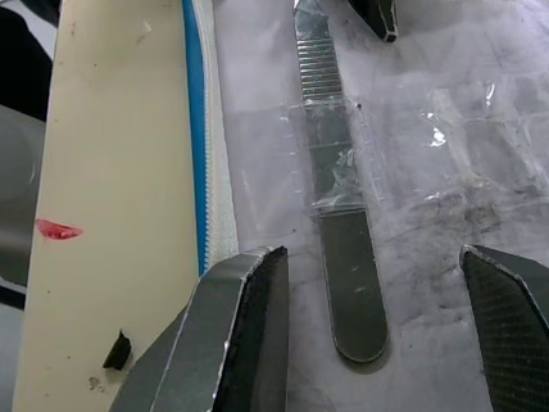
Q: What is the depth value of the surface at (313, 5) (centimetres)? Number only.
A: 14.4
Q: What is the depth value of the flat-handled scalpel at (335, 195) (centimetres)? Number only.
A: 11.5
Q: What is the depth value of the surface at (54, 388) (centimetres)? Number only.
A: 10.2
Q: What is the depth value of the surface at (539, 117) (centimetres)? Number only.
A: 12.5
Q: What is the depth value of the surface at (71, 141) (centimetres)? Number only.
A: 13.0
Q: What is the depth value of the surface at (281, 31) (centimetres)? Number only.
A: 14.0
